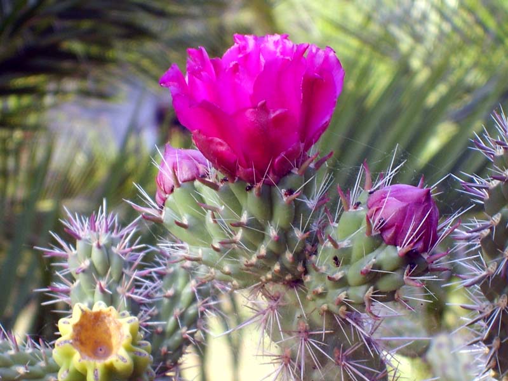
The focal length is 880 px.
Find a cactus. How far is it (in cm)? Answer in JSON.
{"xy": [97, 261], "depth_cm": 29.8}
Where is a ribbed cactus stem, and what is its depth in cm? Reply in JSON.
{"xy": [173, 310], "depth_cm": 31.0}
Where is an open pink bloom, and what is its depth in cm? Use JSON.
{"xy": [257, 103], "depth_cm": 23.6}
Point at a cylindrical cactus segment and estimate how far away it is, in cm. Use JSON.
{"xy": [246, 225], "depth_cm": 24.9}
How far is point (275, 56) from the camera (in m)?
0.237
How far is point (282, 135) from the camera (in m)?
0.241
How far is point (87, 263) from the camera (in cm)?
29.7
